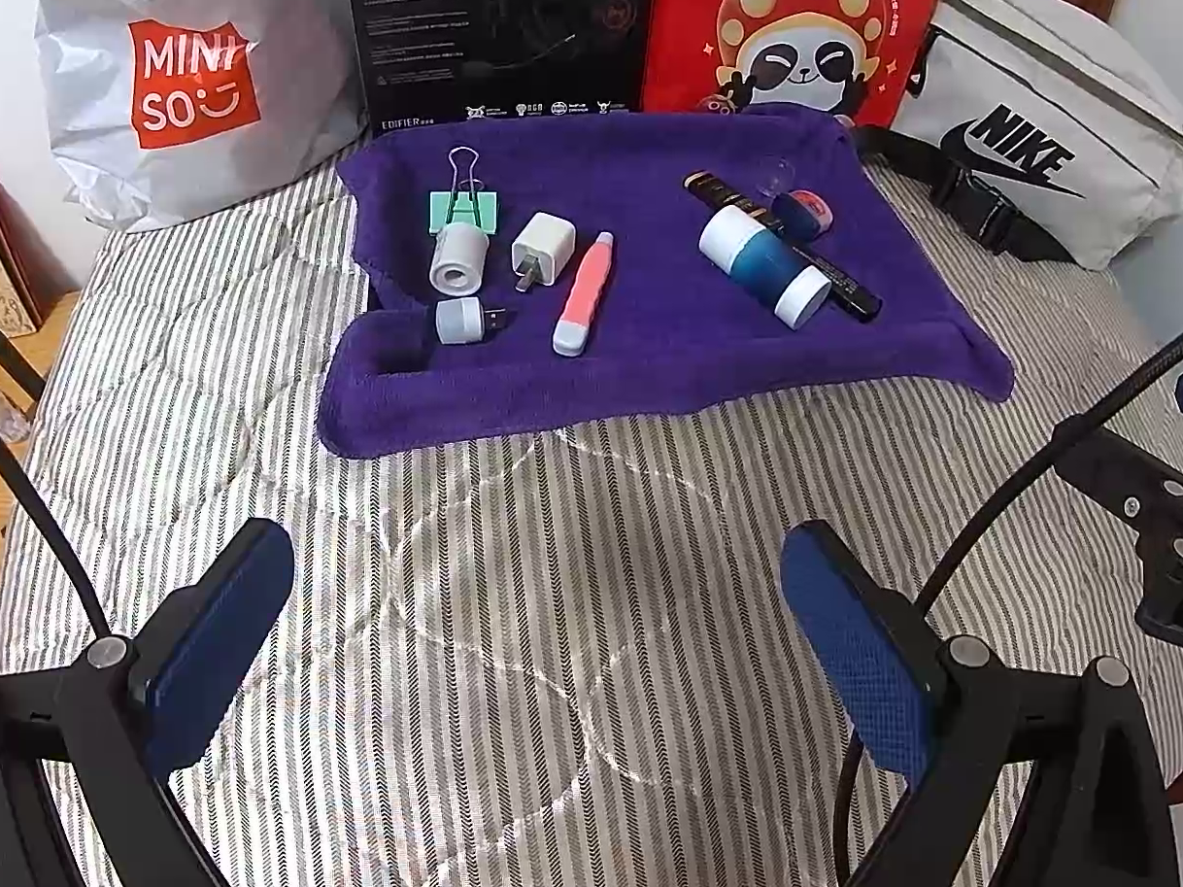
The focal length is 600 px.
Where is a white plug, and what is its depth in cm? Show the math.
Pixel: (542, 247)
Endpoints: (517, 288), (561, 219)
Apparent span = sqrt((561 - 517)**2 + (288 - 219)**2) = 82 px
True span ~ 4.6 cm
Distance = focal length * true span / apparent span = 600 * 4.6 / 82 = 33.7 cm
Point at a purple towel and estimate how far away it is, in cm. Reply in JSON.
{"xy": [644, 382], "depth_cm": 27.0}
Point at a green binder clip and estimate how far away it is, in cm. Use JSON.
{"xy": [460, 206], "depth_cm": 35.3}
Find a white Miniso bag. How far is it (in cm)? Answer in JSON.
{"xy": [180, 51], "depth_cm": 27.2}
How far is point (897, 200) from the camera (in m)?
0.41
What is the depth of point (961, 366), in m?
0.29
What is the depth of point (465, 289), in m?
0.33
